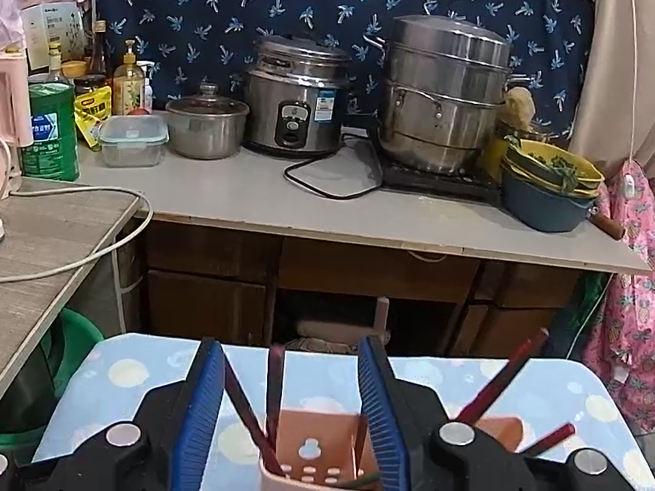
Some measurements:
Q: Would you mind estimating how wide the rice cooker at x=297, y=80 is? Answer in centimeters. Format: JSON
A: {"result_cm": 22.7}
